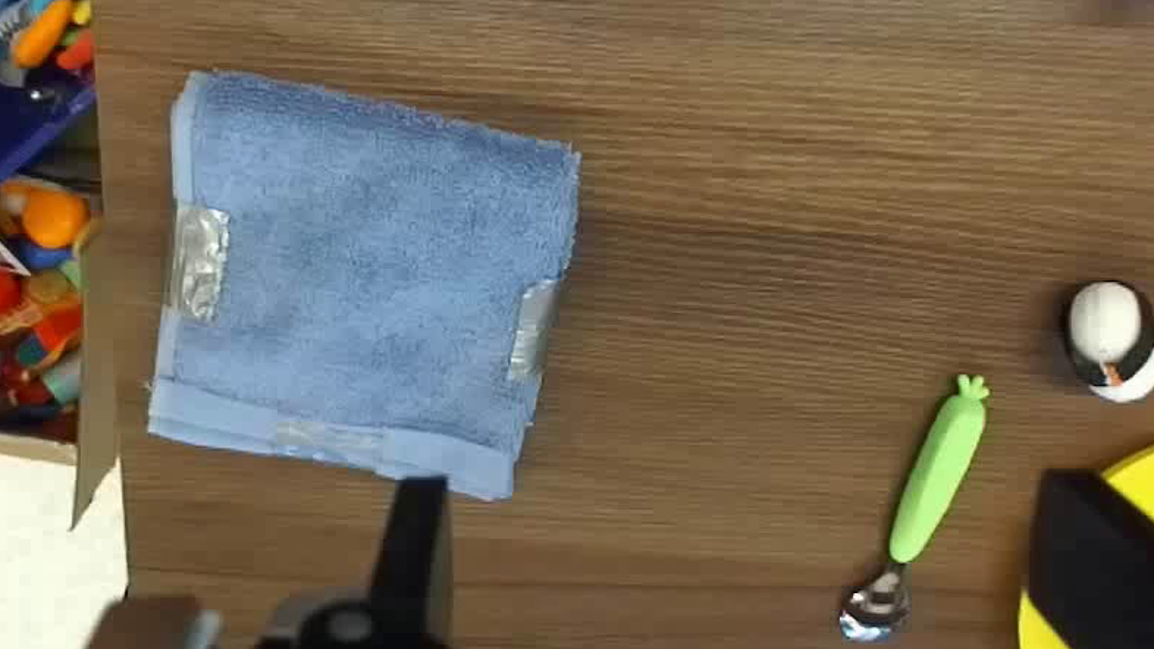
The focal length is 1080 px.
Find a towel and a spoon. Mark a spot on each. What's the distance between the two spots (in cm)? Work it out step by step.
Towel: pixel (369, 285), depth ≈ 48.0 cm
Spoon: pixel (934, 492), depth ≈ 51.1 cm
Offset across the image ≈ 27.9 cm
Depth offset = 51.1 - 48.0 = 3.1 cm
Straight-line distance = sqrt(offset across the image^2 + depth offset^2) = sqrt(27.9^2 + 3.1^2) = 28.1 cm
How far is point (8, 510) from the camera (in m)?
1.281
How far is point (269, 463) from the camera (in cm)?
52.3
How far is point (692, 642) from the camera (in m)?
0.556
